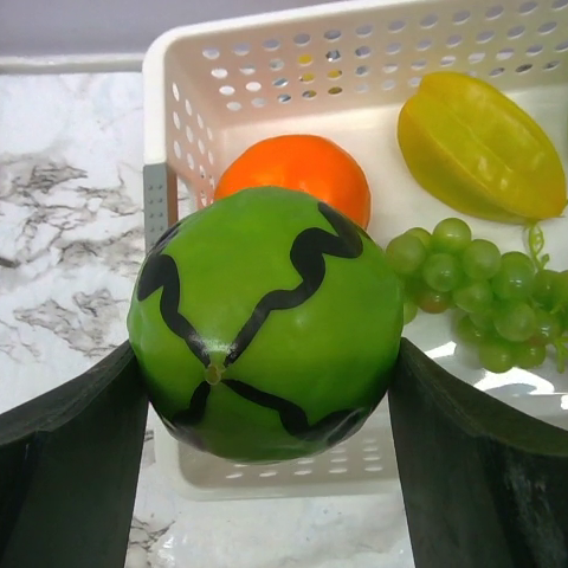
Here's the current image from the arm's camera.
Is the claim 'the yellow starfruit is not on the right side of the photo' correct?
No.
The yellow starfruit would end up on which side, left or right, if the picture were turned through 180°?
Left.
Which side of the image centre is crowded by the white basket near (166, 131), right or left?
Left.
